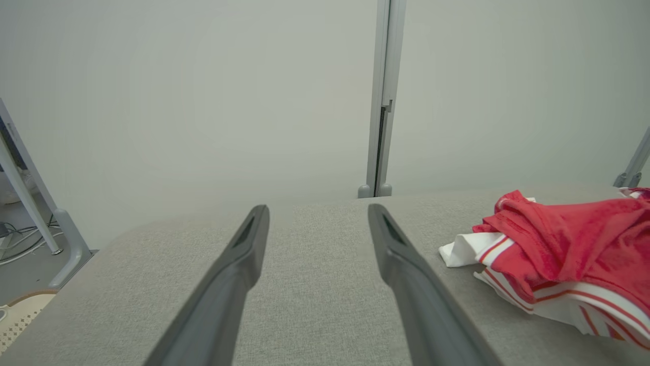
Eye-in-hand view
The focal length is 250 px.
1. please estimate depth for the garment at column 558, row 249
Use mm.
Approximately 213 millimeters.
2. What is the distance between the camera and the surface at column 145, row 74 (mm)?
Approximately 611 millimeters.
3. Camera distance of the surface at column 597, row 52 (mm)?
Approximately 689 millimeters.
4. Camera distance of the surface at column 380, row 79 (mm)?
Approximately 682 millimeters.
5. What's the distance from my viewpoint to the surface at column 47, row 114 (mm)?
Approximately 621 millimeters.
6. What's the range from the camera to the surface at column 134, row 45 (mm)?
Approximately 580 millimeters.
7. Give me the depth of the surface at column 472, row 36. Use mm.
Approximately 647 millimeters.
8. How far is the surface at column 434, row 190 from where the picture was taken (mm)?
Approximately 860 millimeters.
